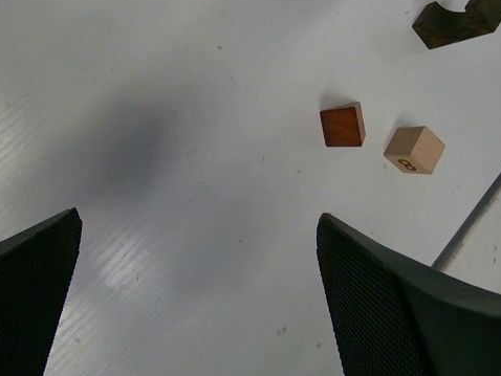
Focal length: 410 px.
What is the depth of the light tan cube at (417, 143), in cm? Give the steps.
Actual size ≈ 4.3 cm
Edge pixels: (404, 172), (426, 127)
Apparent size = √((426 - 404)² + (172 - 127)²) = 50 px
Depth = focal length · actual size / apparent size = 410 · 4.3 / 50 = 35.3 cm
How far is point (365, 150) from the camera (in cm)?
34.7
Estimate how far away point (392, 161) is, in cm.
35.6
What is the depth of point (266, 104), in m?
0.310
